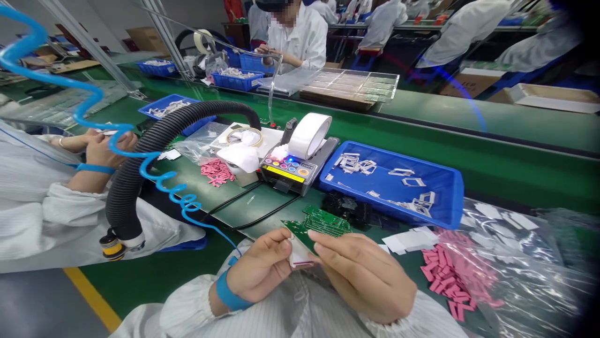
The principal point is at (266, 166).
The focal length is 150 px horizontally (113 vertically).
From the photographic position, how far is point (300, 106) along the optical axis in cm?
75.0

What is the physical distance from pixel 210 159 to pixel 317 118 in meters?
0.339

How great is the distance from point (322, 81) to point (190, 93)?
85.4cm

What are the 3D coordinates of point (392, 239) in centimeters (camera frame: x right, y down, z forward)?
(25.0, 19.3, 29.0)

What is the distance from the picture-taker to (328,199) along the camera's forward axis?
1.105ft

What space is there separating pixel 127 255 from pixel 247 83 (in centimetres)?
107.6

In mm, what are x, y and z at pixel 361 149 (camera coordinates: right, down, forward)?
(249, -60, 389)

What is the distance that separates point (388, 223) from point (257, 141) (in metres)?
0.371

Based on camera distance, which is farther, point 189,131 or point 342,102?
point 342,102

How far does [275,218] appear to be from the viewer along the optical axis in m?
0.335

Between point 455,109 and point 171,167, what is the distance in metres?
1.124

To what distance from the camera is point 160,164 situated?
472 mm

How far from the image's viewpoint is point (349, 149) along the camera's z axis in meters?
0.401

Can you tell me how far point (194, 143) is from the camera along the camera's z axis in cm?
41.4

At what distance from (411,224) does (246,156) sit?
398 millimetres

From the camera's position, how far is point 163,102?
1.972 feet

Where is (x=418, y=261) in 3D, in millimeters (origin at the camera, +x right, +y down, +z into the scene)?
(282, 236, 271)

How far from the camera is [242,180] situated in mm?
351

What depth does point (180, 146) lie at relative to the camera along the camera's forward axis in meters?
0.486
